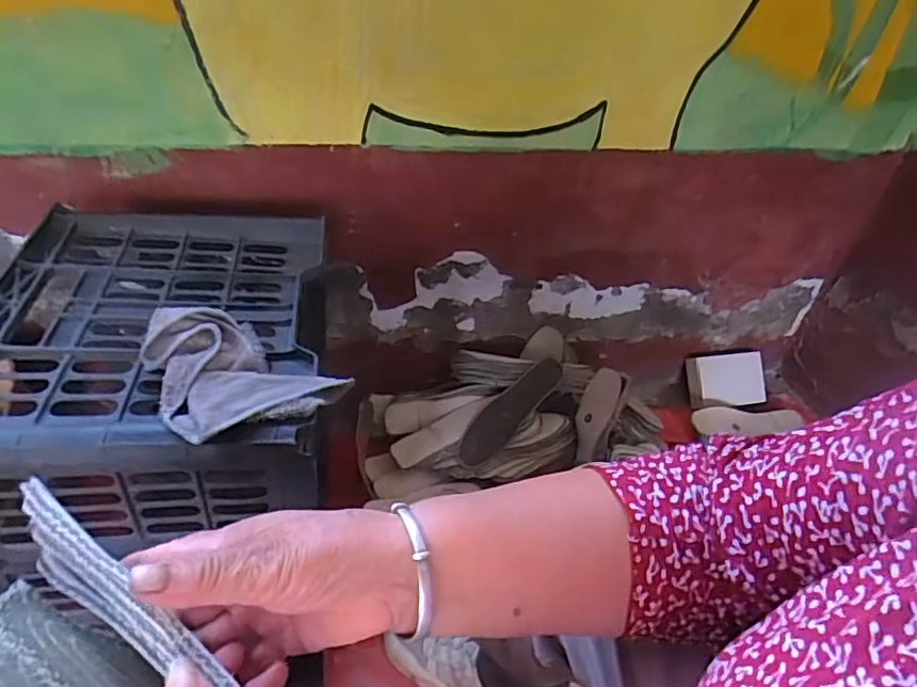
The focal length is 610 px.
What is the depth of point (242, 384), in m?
0.443
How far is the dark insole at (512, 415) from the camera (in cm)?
98.0
